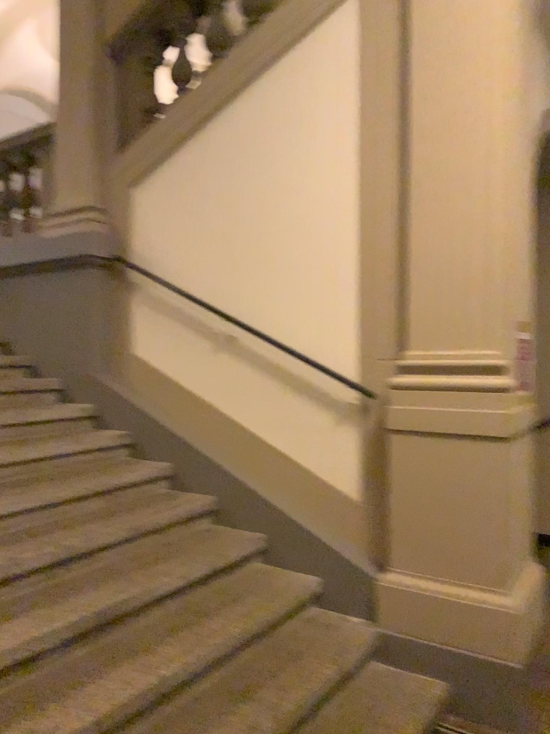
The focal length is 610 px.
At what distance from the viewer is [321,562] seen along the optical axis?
2.96 m

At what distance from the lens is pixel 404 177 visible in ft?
9.12

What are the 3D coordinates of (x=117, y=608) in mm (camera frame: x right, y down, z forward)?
(-608, 967, 2373)

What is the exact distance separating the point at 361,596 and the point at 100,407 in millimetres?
1918

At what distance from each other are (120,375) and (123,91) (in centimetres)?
183

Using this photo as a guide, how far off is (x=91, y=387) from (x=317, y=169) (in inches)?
76.8

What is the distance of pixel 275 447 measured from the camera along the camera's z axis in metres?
3.30

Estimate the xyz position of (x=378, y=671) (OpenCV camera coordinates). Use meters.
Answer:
(0.44, 1.31, 2.56)

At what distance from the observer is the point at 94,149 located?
13.1ft

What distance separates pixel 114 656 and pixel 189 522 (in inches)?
37.5

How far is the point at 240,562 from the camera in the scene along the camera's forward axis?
2924 millimetres

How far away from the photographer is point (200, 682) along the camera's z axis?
219cm

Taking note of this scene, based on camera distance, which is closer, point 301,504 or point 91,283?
point 301,504

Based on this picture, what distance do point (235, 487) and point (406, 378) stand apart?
3.82ft

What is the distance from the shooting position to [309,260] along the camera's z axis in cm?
316

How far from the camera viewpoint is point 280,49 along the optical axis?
10.5 ft

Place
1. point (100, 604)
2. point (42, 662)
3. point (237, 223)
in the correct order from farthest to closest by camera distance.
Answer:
point (237, 223) → point (100, 604) → point (42, 662)

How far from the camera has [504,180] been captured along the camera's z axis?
2539mm

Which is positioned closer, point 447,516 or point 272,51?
point 447,516

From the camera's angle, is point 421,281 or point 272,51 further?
point 272,51

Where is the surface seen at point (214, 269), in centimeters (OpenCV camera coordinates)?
(-34, -51, 350)

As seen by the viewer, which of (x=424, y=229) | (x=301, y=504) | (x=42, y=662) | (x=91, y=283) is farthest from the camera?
(x=91, y=283)

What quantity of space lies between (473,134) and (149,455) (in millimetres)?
2368
